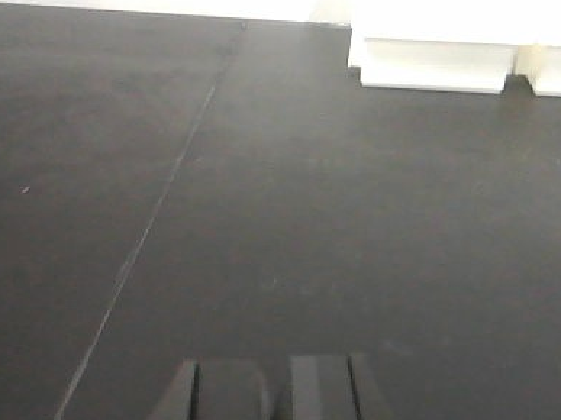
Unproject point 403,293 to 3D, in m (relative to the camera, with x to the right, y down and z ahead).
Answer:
(0.067, 0.045, 0.388)

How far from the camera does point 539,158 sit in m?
0.55

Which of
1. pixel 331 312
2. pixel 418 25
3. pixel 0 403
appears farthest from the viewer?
pixel 418 25

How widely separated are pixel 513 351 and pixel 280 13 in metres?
0.59

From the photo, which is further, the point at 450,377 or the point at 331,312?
the point at 331,312

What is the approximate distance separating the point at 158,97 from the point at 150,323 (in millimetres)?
313

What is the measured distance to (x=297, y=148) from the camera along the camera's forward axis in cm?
54.5

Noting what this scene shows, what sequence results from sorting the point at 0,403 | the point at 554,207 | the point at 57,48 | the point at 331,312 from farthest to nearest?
the point at 57,48 → the point at 554,207 → the point at 331,312 → the point at 0,403

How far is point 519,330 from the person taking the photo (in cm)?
36.5

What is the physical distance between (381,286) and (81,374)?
0.17m

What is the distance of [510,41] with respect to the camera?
61.1 cm

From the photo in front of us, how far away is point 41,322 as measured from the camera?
1.175 ft

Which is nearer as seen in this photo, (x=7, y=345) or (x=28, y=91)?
(x=7, y=345)

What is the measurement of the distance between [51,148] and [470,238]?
1.008 feet

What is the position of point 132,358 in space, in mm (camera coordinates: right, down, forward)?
(-70, 71, 338)

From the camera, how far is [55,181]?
0.49m

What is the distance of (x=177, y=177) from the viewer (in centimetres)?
49.8

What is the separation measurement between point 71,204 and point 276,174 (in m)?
0.14

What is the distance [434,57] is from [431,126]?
86 mm

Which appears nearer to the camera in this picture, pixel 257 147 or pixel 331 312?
pixel 331 312

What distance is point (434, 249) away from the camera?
0.43 m

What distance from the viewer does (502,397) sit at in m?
0.32

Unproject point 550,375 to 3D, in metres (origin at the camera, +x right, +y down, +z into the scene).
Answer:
(0.127, 0.078, 0.337)
